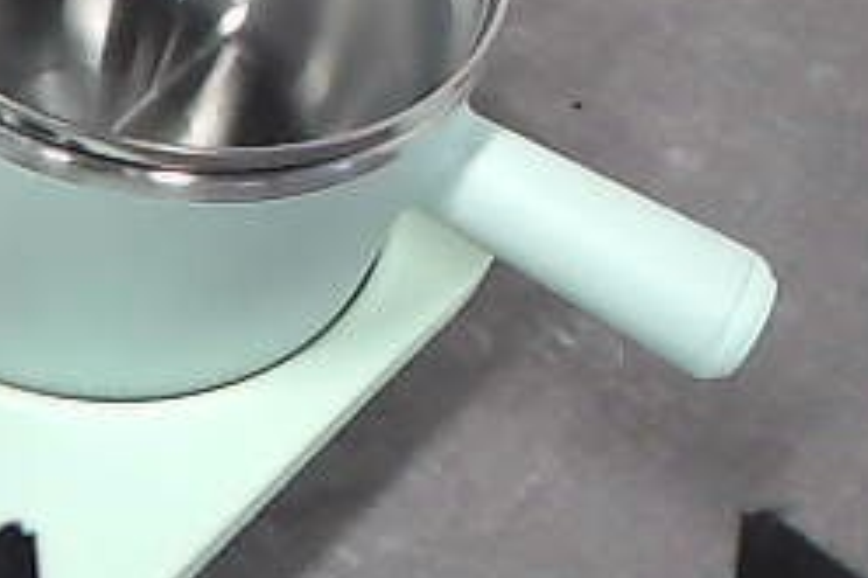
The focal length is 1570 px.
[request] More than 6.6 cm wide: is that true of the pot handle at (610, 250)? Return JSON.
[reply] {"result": false}
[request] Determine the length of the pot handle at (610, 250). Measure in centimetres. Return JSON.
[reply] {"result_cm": 7.8}
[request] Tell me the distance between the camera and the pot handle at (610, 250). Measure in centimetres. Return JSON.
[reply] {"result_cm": 35.2}
